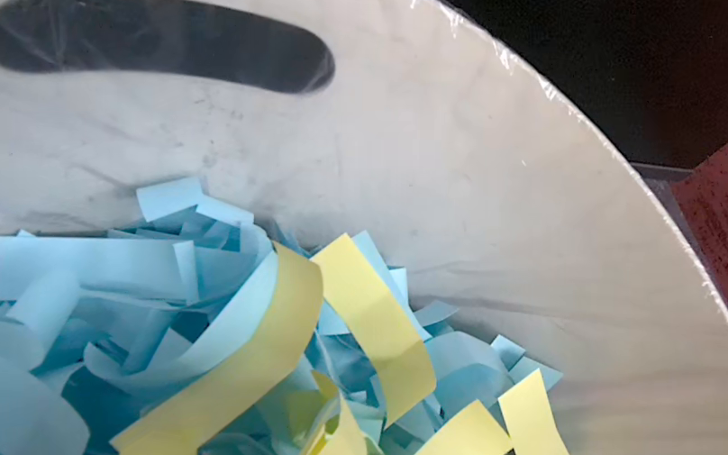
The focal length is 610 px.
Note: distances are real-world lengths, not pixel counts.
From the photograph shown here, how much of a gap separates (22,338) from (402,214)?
12.4cm

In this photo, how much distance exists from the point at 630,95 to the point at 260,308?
0.254m

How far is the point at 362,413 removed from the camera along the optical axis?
19.4cm

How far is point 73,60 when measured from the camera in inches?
7.45

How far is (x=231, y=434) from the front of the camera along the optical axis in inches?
7.07

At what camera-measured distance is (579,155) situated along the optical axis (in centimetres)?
19.7

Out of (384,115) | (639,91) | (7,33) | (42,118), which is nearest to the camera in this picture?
(7,33)

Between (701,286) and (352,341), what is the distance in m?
0.120

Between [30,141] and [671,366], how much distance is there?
0.677 ft

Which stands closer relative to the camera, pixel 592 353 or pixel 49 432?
pixel 49 432

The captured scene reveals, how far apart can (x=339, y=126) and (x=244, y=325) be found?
0.244 feet

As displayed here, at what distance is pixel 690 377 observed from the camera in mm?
179

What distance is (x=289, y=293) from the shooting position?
19.2cm

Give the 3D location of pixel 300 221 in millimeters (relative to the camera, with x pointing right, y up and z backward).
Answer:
(-22, 2, -264)

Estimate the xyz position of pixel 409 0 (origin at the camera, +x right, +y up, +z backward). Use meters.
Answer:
(0.015, 0.064, -0.186)

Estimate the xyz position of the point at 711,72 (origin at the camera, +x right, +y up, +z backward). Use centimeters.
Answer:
(21.2, 9.0, -33.4)

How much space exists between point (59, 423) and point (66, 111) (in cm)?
8.1

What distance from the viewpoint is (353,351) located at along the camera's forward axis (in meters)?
0.221

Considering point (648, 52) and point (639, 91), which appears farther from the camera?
point (639, 91)

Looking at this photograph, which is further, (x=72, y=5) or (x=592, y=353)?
(x=592, y=353)

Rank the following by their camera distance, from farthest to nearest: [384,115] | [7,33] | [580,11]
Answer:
1. [580,11]
2. [384,115]
3. [7,33]

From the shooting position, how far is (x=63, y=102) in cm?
20.0

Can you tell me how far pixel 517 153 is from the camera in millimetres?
209
